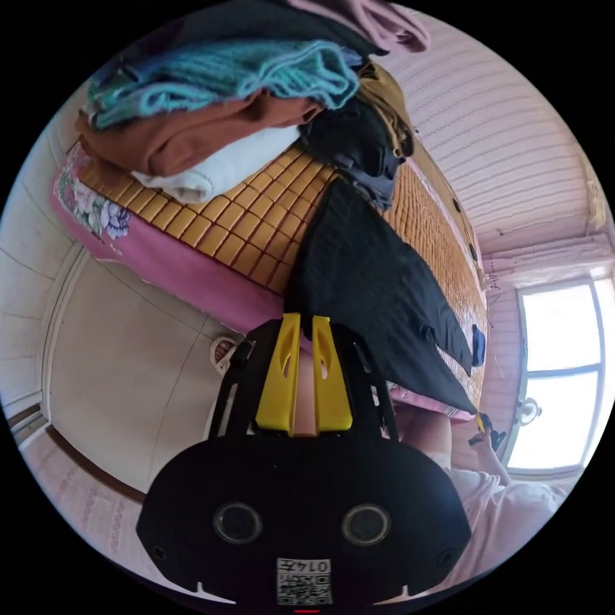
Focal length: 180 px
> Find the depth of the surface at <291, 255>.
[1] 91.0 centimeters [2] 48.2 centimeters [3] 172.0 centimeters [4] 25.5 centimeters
4
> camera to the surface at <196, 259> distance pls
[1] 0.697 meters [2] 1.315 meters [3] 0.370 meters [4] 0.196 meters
4
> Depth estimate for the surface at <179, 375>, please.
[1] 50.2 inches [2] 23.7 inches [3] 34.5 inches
2
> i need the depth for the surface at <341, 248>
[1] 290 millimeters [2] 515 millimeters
1
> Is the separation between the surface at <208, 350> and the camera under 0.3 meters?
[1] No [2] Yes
1
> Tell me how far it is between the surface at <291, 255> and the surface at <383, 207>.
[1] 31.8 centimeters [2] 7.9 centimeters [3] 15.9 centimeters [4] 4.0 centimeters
1
